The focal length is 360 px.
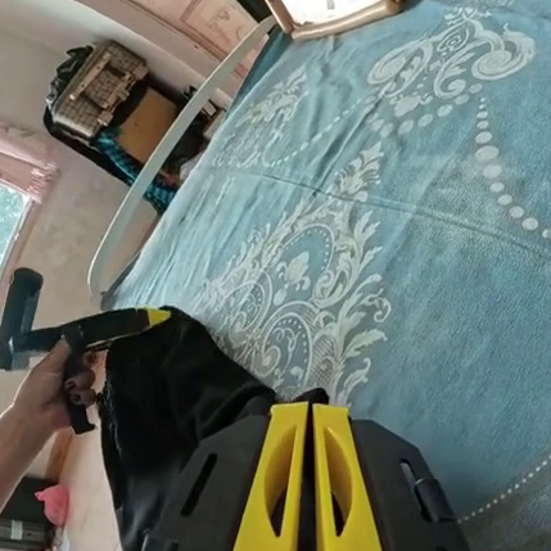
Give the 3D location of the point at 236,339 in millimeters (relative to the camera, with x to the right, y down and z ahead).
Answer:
(-49, 78, 450)

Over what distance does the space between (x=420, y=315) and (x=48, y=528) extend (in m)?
4.484

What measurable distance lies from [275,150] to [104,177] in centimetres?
291.2

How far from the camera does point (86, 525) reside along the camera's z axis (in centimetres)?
226.4

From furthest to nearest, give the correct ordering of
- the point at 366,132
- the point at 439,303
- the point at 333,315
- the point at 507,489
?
the point at 366,132, the point at 333,315, the point at 439,303, the point at 507,489

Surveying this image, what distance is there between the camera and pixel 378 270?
0.334 m

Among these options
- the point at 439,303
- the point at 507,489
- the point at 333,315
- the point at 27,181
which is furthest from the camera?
the point at 27,181

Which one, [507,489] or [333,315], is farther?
[333,315]

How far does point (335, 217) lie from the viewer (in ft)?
1.393

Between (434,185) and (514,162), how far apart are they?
0.260ft

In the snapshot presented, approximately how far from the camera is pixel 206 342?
1.445 ft

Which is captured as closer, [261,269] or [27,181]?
[261,269]

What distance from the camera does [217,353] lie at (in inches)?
16.56

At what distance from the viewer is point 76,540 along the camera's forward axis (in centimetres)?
234.9

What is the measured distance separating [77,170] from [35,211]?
496 mm

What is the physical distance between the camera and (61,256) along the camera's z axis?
10.187 feet

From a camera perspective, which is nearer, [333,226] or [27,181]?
[333,226]

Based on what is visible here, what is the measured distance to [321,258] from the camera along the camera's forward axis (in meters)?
0.404

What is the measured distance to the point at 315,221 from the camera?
452 mm

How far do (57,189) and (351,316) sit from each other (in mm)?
3349

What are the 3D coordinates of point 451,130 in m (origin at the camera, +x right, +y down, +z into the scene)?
(0.176, -0.167, 0.361)

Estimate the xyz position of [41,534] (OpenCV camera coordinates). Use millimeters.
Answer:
(-2732, 2528, 2818)

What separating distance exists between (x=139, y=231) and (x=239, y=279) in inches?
122.94
